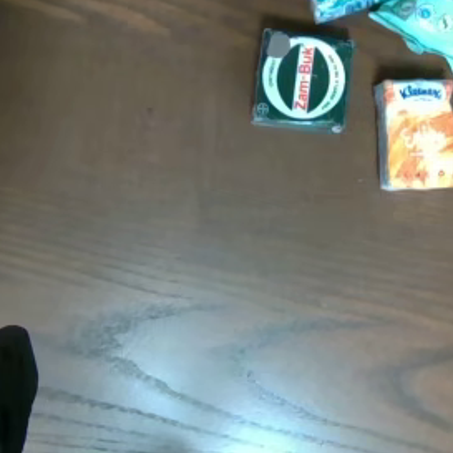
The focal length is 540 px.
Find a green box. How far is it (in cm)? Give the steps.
Location: (307, 60)
Endpoints: (297, 126), (308, 35)
Apparent size = sqrt((308 - 297)^2 + (126 - 35)^2) = 92 px
True size: about 6.2 cm
Distance from the camera = focal length * true size / apparent size = 540 * 6.2 / 92 = 36.4 cm
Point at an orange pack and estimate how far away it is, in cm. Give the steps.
Location: (417, 123)
Endpoints: (415, 80), (422, 187)
Apparent size = sqrt((422 - 415)^2 + (187 - 80)^2) = 107 px
True size: about 7.2 cm
Distance from the camera = focal length * true size / apparent size = 540 * 7.2 / 107 = 36.3 cm
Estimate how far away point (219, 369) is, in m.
0.367
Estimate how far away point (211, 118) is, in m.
0.378
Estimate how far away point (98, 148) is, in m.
0.370
